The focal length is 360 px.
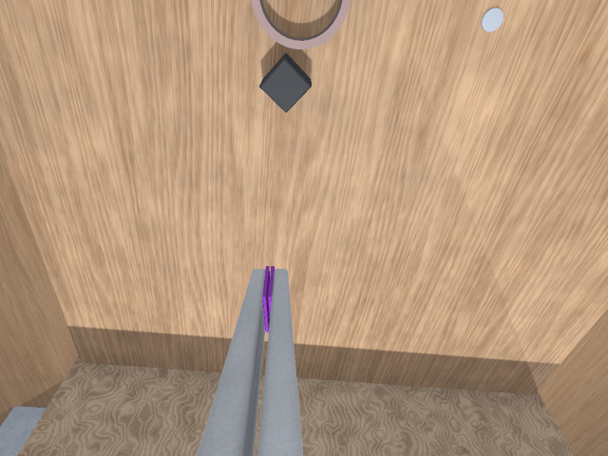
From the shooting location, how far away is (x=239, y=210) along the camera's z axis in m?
0.48

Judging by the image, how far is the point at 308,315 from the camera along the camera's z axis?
1.941 ft

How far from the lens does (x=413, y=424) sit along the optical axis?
2.101ft

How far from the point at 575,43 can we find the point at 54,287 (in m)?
0.75

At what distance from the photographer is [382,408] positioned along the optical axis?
2.155ft

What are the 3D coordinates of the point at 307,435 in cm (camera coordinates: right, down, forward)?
(0.6, 35.0, 60.2)

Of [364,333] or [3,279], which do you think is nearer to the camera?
[364,333]

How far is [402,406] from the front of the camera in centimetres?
66.6

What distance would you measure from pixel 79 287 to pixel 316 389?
1.462 ft

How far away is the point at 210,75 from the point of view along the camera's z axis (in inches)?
15.08

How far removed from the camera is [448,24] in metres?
0.36

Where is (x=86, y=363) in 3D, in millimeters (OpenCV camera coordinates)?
(-402, 251, 662)

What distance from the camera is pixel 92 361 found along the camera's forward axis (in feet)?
2.17

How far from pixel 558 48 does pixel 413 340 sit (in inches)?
18.37

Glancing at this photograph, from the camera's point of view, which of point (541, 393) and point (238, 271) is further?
point (541, 393)

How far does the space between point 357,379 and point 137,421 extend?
1.290 feet

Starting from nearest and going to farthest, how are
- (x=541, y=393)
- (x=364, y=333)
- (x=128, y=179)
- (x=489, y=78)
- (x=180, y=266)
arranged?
(x=489, y=78)
(x=128, y=179)
(x=180, y=266)
(x=364, y=333)
(x=541, y=393)
